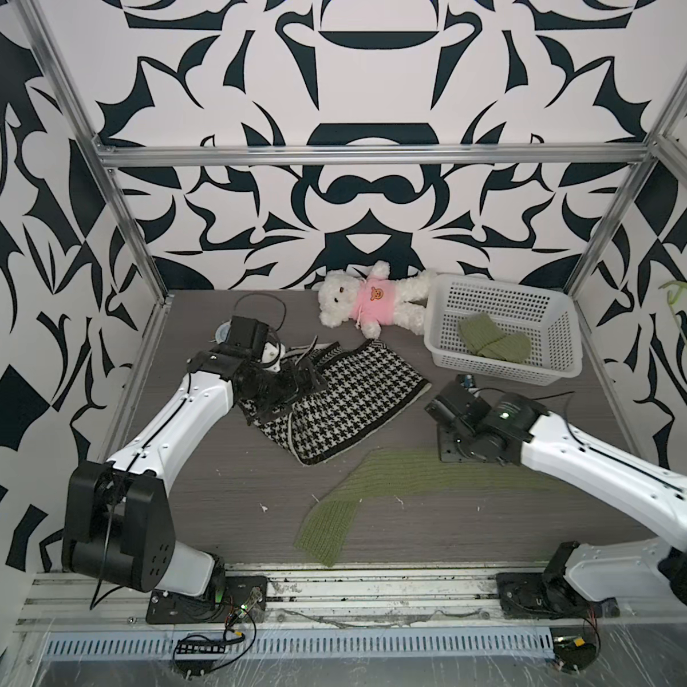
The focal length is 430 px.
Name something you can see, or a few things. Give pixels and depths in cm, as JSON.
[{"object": "white plastic basket", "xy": [452, 301], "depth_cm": 115.8}, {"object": "white teddy bear pink shirt", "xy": [375, 300], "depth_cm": 109.4}]
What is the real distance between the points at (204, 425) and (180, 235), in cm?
72.9
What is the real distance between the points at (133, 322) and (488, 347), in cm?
90.8
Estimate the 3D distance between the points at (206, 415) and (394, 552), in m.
0.476
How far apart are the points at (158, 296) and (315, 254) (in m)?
0.468
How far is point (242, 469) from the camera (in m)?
0.904
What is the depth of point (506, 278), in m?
1.239
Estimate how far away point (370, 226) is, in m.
1.105
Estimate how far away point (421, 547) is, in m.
0.815
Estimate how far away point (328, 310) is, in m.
1.117
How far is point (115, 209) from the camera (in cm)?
101.2
